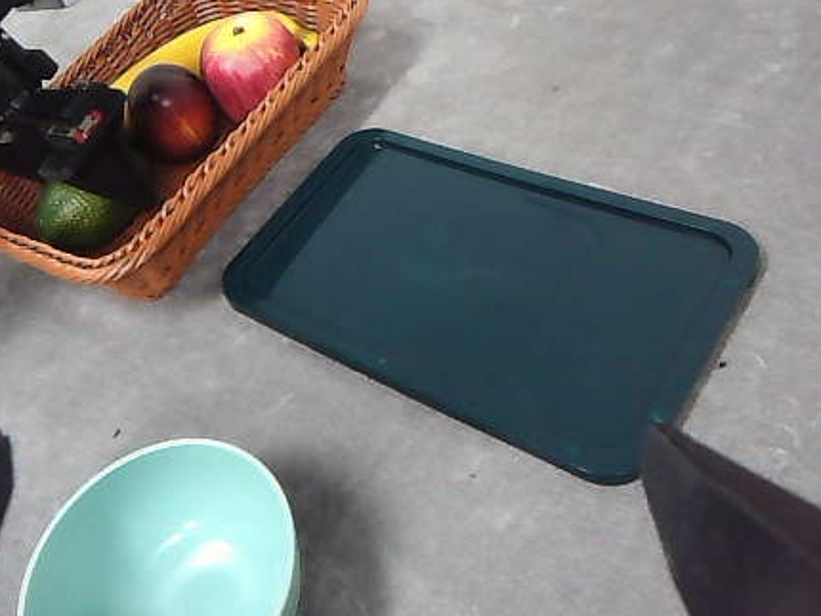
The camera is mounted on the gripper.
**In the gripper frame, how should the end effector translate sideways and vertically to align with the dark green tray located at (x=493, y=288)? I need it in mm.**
Move 91 millimetres right and 119 millimetres down.

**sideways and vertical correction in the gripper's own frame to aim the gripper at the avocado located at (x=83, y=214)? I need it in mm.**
Move 153 millimetres left and 105 millimetres down.

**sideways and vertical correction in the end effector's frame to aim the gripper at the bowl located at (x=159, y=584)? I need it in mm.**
Go 78 millimetres left and 219 millimetres down.

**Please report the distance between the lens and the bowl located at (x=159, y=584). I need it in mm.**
About 401 millimetres from the camera.

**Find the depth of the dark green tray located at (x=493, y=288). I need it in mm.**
I'd say 470 millimetres.

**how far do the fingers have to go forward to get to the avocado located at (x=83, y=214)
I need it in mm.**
About 410 millimetres.

